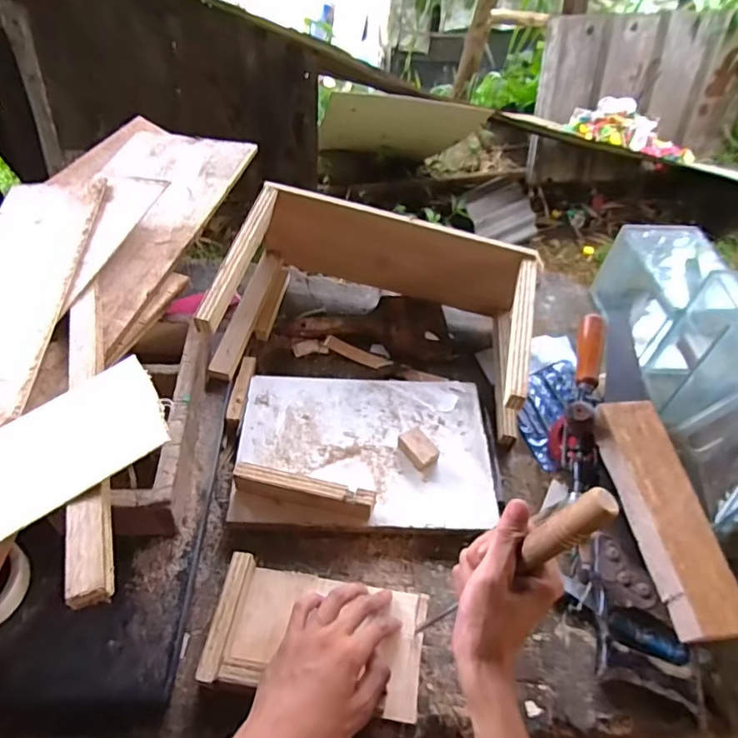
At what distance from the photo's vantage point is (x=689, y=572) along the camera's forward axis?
0.488m

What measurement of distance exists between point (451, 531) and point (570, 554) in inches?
4.96

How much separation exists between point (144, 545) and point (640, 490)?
49.4 centimetres

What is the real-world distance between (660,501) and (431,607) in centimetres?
25.4

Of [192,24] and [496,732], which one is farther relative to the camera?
[192,24]

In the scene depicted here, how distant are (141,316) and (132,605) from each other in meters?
0.300

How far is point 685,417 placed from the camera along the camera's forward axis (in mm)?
589

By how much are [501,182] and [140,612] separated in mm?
2384

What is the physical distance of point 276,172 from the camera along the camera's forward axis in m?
2.310

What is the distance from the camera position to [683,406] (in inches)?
23.05

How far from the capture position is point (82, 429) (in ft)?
1.475

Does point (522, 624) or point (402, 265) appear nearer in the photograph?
point (522, 624)

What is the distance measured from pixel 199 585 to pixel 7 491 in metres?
0.188

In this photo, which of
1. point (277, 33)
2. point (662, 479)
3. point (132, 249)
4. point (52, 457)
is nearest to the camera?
point (52, 457)

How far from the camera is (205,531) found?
538 mm

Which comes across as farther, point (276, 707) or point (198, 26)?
point (198, 26)

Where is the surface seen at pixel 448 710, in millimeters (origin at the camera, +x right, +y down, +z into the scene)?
(69, 295, 455)

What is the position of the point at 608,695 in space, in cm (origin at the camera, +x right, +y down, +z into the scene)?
(21.3, 29.0, 46.9)

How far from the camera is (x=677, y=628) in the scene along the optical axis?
0.483m

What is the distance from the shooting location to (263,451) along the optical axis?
0.583 meters

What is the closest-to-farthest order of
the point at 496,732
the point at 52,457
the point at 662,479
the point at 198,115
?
1. the point at 496,732
2. the point at 52,457
3. the point at 662,479
4. the point at 198,115

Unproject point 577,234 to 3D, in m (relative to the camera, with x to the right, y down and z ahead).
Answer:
(1.048, -0.676, 2.645)

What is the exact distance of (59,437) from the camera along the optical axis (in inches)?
17.68
